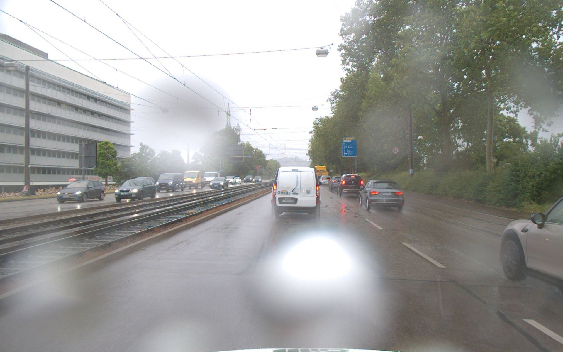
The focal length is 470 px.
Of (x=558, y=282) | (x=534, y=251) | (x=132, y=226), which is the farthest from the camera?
(x=132, y=226)

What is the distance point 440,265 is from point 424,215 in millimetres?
12580

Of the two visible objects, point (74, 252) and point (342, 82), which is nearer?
point (74, 252)

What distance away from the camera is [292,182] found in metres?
15.9

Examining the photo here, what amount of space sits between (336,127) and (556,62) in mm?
35332

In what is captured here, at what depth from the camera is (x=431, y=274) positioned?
24.8ft

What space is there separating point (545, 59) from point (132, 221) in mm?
21263

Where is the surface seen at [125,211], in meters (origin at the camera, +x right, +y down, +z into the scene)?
(-8.10, 1.83, 23.87)

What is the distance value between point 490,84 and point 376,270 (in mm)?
19021

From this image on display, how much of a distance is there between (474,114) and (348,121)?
88.1ft

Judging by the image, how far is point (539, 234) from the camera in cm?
676

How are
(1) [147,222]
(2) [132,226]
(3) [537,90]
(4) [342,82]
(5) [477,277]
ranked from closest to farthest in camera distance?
1. (5) [477,277]
2. (2) [132,226]
3. (1) [147,222]
4. (3) [537,90]
5. (4) [342,82]

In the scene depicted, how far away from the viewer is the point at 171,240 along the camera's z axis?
10793 mm

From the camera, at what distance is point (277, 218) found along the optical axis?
51.8 feet

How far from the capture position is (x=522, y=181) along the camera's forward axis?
2154 centimetres

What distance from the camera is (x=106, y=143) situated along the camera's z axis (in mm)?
68471

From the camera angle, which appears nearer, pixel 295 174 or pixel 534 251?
pixel 534 251

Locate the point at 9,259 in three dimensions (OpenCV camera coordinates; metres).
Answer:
(-5.97, 1.78, 10.21)

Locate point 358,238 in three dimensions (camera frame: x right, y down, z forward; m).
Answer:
(1.82, 1.56, 11.92)

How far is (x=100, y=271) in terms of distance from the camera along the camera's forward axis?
24.3ft

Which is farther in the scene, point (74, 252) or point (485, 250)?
point (74, 252)

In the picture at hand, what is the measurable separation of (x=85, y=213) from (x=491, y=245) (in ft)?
59.2

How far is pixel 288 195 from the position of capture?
15.9 m
